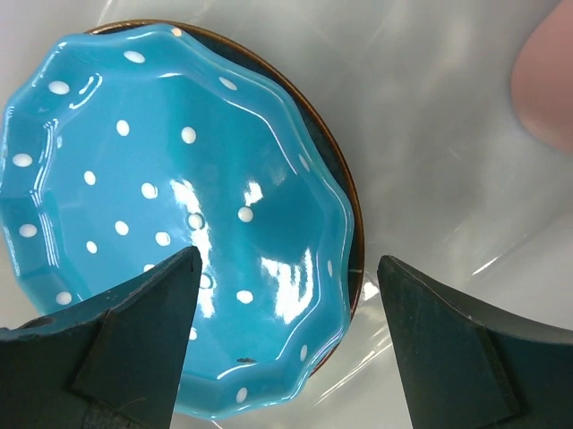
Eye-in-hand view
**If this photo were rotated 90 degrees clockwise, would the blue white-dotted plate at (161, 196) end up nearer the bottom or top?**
top

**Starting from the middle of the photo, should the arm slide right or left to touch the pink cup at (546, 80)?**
right

